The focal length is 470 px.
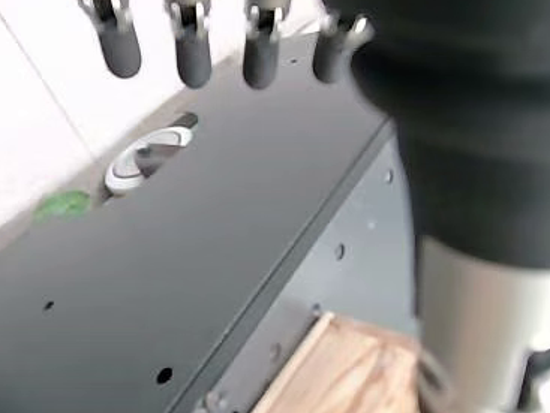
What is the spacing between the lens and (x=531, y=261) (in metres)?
0.063

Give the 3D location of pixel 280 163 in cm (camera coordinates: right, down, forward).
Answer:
(0.5, -4.1, 45.6)

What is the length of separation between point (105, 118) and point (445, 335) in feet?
2.384

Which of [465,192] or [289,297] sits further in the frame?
[289,297]

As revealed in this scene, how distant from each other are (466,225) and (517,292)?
1.2cm

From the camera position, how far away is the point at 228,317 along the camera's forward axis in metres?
0.291

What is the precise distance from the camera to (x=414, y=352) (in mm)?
270

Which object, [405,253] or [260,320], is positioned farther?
[405,253]

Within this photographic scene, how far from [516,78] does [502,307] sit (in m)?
0.032

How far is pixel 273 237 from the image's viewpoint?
0.351 metres

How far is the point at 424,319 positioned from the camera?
7.9 centimetres

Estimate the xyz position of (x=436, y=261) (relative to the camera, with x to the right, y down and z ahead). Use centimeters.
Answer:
(2.4, 0.8, 7.2)

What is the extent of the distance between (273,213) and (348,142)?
0.372ft

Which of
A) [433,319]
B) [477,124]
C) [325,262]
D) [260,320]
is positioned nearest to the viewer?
[477,124]

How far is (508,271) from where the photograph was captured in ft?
0.213

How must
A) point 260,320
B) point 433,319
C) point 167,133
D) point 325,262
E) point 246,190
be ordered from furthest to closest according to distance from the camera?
1. point 167,133
2. point 246,190
3. point 325,262
4. point 260,320
5. point 433,319

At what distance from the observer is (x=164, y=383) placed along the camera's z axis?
268 mm

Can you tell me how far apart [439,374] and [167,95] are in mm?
806

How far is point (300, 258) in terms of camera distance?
319 mm

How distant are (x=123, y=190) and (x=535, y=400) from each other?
602 millimetres

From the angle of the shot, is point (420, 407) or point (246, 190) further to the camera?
point (246, 190)

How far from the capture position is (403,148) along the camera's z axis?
2.69 inches

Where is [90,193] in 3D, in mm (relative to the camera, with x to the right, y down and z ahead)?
(-273, -19, 680)
